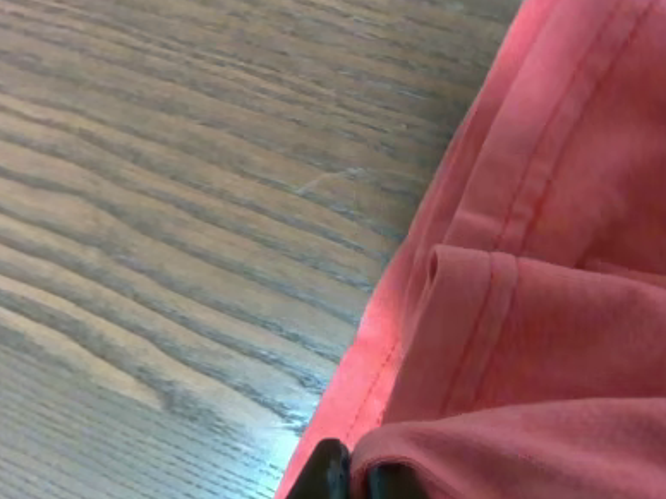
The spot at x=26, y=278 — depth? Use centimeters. 18.9 centimeters
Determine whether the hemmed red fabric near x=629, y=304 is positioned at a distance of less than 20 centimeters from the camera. yes
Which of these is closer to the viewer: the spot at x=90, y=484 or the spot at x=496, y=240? the spot at x=496, y=240
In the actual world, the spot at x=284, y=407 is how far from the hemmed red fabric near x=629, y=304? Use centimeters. 10.3 centimeters
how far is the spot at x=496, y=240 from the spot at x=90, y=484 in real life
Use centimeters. 15.1 centimeters
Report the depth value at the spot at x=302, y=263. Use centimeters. 16.9 centimeters
